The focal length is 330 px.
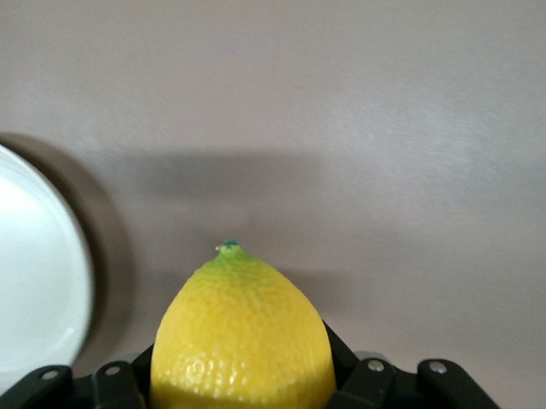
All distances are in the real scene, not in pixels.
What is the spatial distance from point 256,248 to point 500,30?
19.7 cm

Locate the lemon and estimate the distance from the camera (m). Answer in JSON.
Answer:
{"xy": [243, 339], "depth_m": 0.103}

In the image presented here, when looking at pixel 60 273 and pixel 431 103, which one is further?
pixel 60 273

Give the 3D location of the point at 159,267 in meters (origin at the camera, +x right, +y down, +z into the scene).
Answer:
(-0.082, 0.044, 0.233)

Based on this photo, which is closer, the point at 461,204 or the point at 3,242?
the point at 461,204

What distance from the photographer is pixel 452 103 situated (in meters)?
0.198

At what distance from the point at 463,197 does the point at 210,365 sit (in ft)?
0.600

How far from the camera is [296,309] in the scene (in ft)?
0.383

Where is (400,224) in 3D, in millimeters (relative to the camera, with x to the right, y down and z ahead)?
(81, 12, 212)

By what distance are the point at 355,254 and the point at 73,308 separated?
0.196 meters

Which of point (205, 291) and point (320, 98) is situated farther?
point (320, 98)

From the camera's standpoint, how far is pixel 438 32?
193 millimetres

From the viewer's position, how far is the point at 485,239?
0.209m

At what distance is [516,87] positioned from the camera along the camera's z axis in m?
0.193

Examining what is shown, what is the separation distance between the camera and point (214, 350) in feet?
0.330

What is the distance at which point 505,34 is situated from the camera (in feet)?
0.624

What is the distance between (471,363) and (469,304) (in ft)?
0.141

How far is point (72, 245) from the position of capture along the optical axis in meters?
0.221
